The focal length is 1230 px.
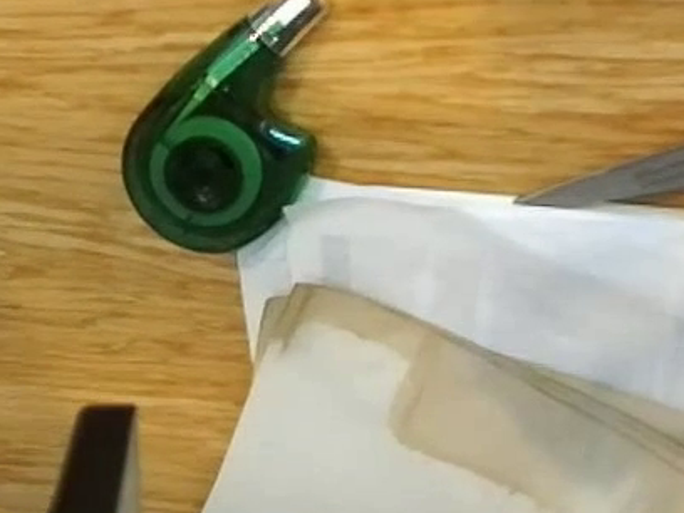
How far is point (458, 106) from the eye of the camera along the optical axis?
1.119ft

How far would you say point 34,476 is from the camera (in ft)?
1.453

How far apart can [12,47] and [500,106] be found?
0.145 m

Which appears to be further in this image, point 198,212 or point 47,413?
point 47,413

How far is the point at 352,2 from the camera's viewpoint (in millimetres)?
334

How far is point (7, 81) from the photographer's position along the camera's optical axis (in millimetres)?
371

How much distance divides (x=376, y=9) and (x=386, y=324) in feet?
0.307

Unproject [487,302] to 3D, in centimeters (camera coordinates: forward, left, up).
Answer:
(35.7, -4.1, -1.4)

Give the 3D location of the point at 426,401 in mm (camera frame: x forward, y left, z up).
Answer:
(379, -25, -45)

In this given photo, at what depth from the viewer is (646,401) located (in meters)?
0.363

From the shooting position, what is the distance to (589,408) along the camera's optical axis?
36.8cm

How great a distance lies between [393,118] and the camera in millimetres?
347

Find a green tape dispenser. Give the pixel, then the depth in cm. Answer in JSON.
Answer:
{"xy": [210, 166], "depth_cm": 34.4}

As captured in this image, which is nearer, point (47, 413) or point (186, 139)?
point (186, 139)

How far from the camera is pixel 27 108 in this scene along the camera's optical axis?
37.3 cm

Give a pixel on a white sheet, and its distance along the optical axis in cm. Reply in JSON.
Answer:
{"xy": [537, 280], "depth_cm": 34.9}

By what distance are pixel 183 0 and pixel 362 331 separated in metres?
0.110

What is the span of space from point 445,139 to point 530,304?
53 millimetres
